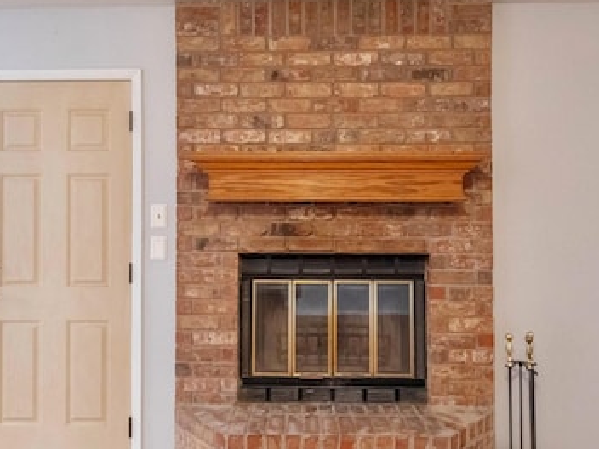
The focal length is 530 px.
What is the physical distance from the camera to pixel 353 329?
2624 mm

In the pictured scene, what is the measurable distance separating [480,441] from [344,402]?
642 millimetres

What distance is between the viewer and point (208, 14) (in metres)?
2.63

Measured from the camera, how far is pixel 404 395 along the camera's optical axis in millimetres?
2566

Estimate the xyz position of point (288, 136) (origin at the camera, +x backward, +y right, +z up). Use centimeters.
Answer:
(-258, -5, 43)

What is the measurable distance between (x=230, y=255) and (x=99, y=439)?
112 cm

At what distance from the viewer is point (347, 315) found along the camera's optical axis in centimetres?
262

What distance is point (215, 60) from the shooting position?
2.63 metres

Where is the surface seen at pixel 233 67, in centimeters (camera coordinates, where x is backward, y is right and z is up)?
(-262, -31, 77)

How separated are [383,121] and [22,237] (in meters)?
1.89

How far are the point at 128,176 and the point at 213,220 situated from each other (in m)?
0.49

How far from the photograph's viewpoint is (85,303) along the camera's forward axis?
276 cm

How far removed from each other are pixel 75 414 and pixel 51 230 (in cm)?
92

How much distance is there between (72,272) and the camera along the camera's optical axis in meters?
2.77

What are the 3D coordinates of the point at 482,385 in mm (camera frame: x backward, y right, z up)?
(-2483, 874, -763)

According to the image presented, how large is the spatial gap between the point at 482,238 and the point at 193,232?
4.60 feet

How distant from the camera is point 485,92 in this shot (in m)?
2.50

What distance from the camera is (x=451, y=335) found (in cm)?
251
